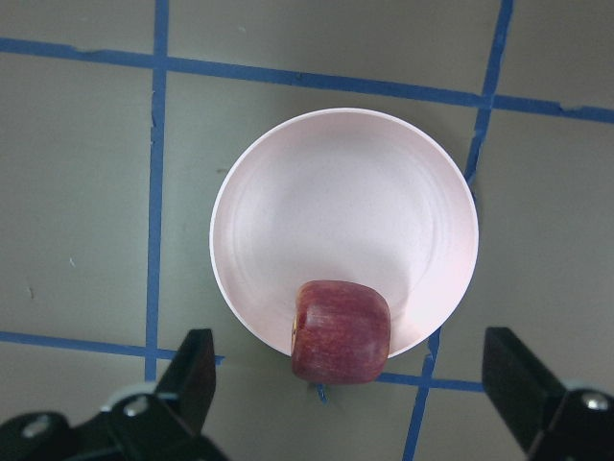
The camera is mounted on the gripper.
In gripper-forward terms, how far away is the apple from the tips, in centimetres? Tell me briefly.
=> 12.6 cm forward.
What's the z-distance of the plate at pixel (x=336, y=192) from the camera, in centimetres? Tell me briefly.
=> Estimated at 34.2 cm.
As seen by the hand camera, should the hand move up or down to line up on the plate? Answer in a sentence.
=> It's up.
